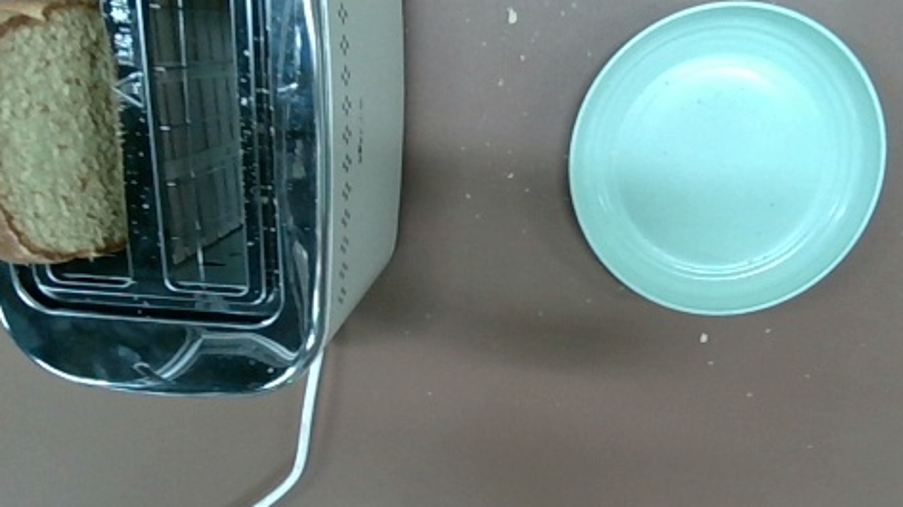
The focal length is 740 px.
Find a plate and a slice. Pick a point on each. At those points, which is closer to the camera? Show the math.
Plate: at (727, 155), depth ≈ 48.4 cm
Slice: at (25, 111), depth ≈ 28.1 cm
Comparison: 28.1 < 48.4
Answer: slice
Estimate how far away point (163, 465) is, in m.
0.568
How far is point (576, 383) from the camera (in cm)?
54.3
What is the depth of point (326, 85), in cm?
30.8
